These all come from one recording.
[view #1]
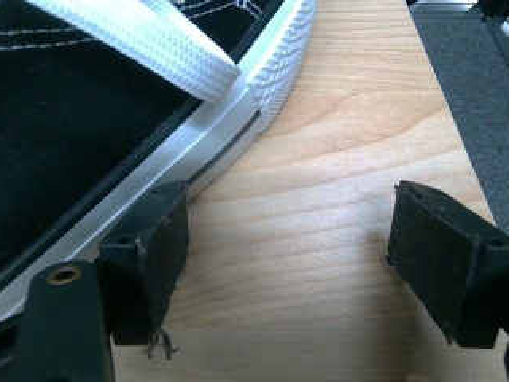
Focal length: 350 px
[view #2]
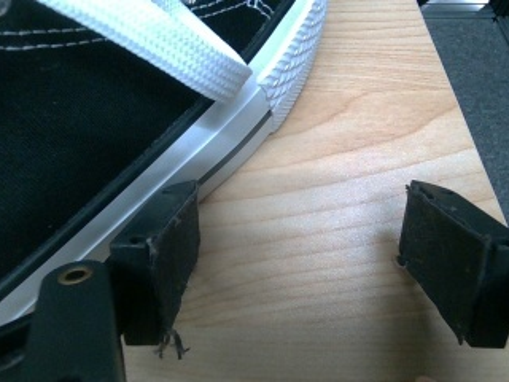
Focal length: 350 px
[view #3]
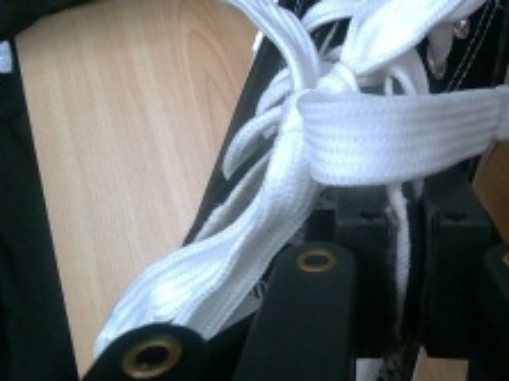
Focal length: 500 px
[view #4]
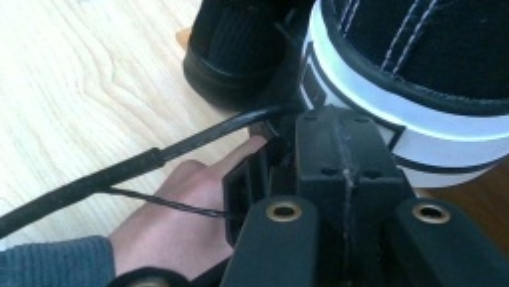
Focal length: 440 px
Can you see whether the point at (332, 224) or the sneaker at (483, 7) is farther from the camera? sneaker at (483, 7)
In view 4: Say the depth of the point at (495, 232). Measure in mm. 306
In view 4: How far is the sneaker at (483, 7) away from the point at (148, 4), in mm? 396
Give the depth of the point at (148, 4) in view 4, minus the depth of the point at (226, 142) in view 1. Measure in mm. 338
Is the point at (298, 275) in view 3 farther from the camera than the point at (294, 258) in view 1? No.
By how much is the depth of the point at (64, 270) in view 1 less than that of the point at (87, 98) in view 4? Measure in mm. 320
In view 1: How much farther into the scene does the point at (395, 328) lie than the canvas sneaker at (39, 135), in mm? 22
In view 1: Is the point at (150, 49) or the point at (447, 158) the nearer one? point at (150, 49)
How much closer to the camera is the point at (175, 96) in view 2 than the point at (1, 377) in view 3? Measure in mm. 249
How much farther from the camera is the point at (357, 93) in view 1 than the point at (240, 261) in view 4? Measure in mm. 75
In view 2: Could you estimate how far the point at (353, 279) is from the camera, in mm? 102
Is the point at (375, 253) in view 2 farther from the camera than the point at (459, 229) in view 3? Yes.
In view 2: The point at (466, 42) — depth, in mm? 1071
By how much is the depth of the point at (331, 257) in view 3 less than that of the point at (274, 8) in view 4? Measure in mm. 214
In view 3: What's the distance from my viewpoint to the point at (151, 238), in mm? 323
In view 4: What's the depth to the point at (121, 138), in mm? 359
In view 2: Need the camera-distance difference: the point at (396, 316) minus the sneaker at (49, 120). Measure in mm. 21
